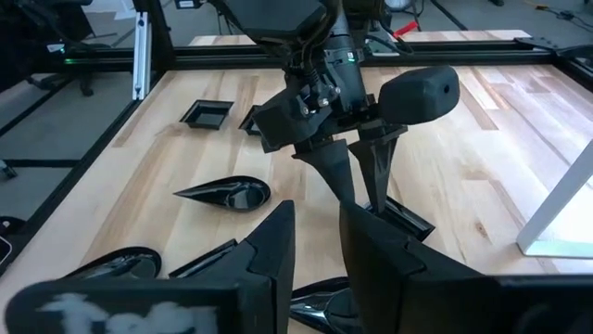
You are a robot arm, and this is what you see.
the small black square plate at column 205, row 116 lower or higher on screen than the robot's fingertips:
higher
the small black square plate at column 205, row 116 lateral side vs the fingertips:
left
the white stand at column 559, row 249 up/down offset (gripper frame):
down 4 inches
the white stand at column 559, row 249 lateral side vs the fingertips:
right
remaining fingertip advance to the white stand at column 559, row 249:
5 inches
